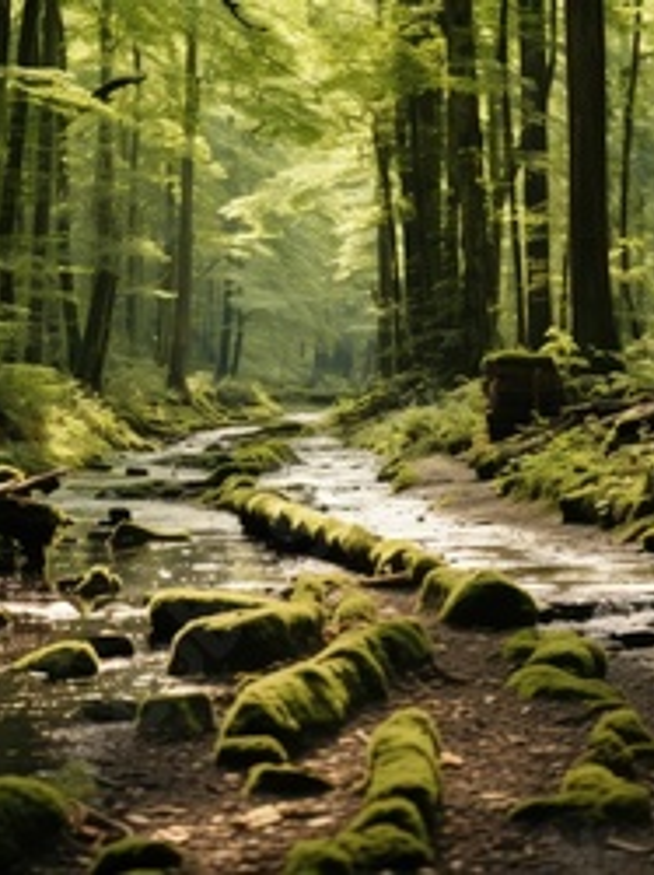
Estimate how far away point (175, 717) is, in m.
6.172
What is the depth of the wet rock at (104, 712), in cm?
648.8
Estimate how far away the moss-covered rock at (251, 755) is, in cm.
558.2
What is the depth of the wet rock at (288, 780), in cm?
521.1
